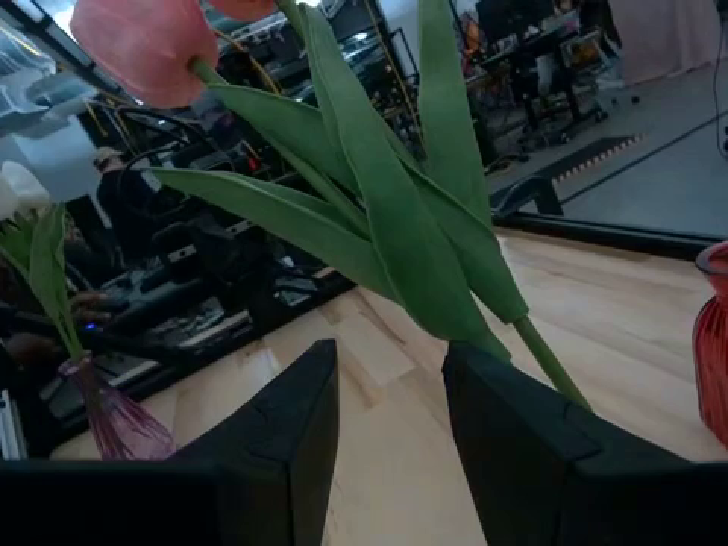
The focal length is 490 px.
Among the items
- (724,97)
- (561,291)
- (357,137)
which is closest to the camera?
(357,137)

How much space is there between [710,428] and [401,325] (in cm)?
33.2

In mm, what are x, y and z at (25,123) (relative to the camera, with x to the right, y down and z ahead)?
(-3180, -1401, 4481)

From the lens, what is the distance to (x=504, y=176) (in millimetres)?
4148

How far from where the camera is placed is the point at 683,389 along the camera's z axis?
32.1 centimetres

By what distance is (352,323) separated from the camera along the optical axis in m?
0.637

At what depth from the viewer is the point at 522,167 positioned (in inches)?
164.69

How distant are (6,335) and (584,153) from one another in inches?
154.60

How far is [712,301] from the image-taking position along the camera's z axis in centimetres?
25.9

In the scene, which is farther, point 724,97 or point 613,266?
point 724,97

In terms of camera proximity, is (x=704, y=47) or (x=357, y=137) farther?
(x=704, y=47)

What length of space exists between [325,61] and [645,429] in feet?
0.979

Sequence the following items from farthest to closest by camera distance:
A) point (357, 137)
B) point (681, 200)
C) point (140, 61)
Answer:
1. point (681, 200)
2. point (140, 61)
3. point (357, 137)

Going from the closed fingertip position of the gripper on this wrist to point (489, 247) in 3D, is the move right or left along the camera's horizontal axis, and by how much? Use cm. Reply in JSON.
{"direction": "right", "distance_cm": 2.4}

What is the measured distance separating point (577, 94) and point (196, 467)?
17.840 feet

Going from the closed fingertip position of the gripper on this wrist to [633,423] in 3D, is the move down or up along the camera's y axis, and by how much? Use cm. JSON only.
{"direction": "down", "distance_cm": 7.6}

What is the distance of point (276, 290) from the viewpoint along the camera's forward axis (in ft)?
2.460

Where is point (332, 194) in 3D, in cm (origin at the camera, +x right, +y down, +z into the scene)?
(-0.8, -2.0, 12.5)

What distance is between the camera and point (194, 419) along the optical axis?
1.881ft

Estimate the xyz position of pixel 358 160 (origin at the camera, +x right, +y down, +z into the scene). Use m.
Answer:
(-0.001, -0.026, 0.115)

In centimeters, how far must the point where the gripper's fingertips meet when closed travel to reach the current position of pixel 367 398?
36.7

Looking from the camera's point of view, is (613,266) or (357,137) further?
(613,266)

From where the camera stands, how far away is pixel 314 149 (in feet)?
0.410

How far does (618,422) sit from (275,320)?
512 mm

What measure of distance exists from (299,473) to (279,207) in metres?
0.083

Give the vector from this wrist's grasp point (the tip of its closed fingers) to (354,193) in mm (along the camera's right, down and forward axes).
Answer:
(-10, -39, 13)

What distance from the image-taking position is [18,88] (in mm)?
4364
